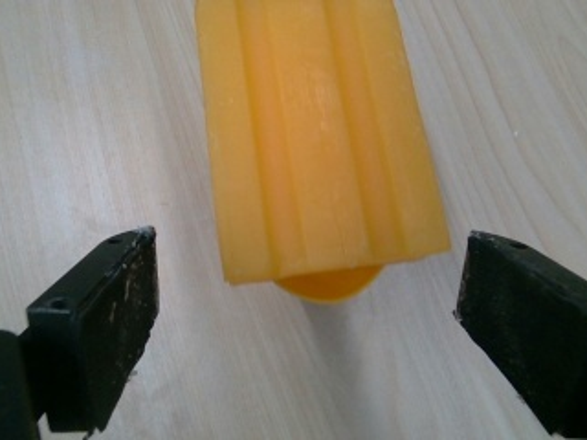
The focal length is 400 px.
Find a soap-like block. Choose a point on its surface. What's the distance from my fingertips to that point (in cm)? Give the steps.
Where the fingertips would meet: at (300, 242), depth ≈ 11.2 cm
Soap-like block: at (327, 193), depth ≈ 12.7 cm
Ahead = object depth - fingertip depth = 12.7 - 11.2 = 1.5 cm
Right of the fingertips ≈ 1.0 cm
Down from the fingertips ≈ -1.5 cm
Distance = sqrt(ahead^2 + right^2 + down^2) = sqrt(1.5^2 + 1.0^2 + (-1.5)^2) = 2.3 cm
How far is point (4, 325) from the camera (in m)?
0.199
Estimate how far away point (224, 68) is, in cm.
13.5
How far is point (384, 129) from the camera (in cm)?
13.1
